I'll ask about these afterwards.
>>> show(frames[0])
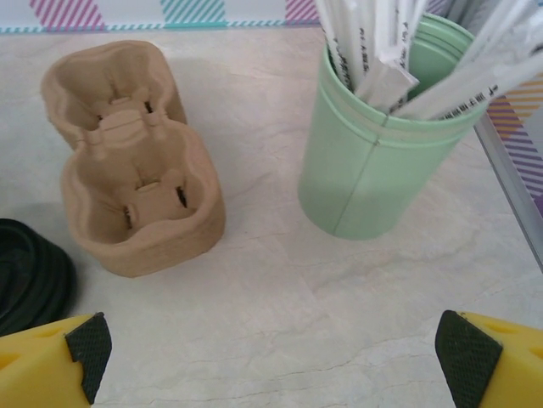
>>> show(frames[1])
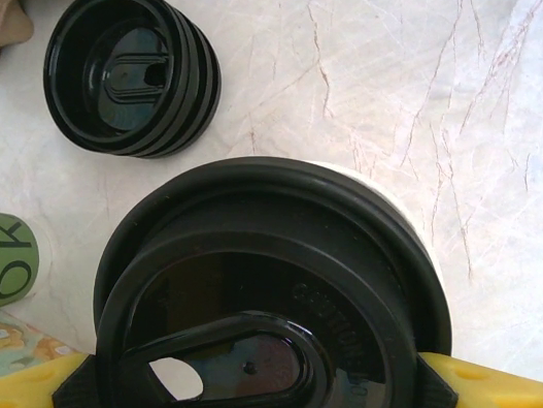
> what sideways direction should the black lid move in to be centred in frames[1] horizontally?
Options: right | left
right
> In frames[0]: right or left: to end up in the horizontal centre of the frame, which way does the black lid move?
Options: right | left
right
